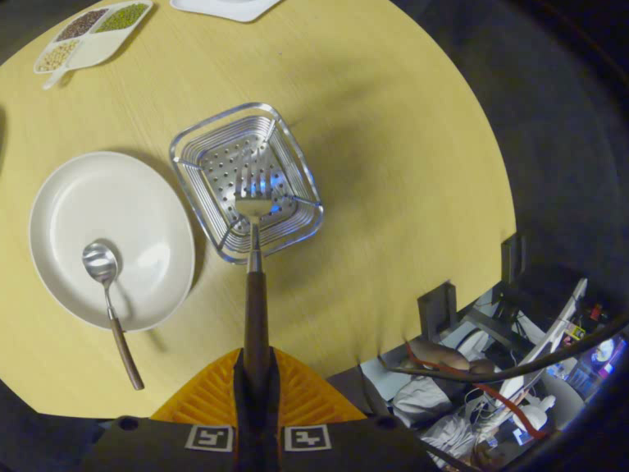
1. How much distance separates the camera from the surface at (x=461, y=302)?
359 mm
2. How much distance separates the camera from the surface at (x=38, y=214)?
174 mm
3. How much distance separates the camera from the surface at (x=148, y=292)?
242 mm
4. How much distance separates the camera from the surface at (x=419, y=295)?
331 mm
